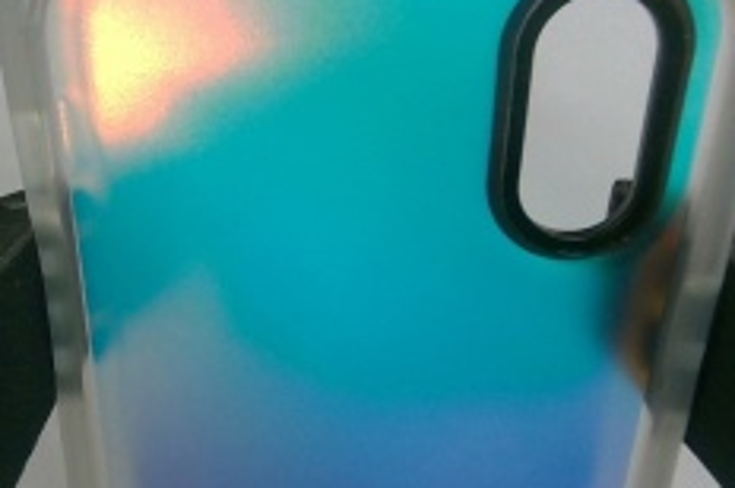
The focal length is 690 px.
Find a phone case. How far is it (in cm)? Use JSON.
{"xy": [365, 318], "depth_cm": 7.9}
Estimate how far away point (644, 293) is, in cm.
7.5
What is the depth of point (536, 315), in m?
0.077
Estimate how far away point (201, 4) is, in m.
0.068
